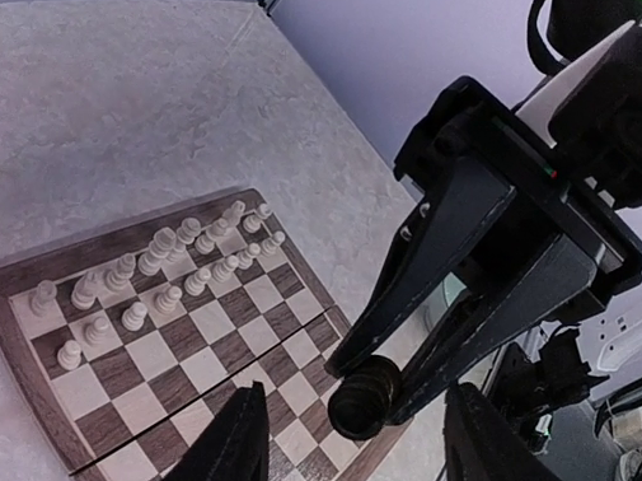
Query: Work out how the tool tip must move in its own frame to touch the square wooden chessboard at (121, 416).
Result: 15.1 cm to the left, 15.8 cm down and 8.8 cm forward
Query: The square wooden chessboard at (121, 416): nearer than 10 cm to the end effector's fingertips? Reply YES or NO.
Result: NO
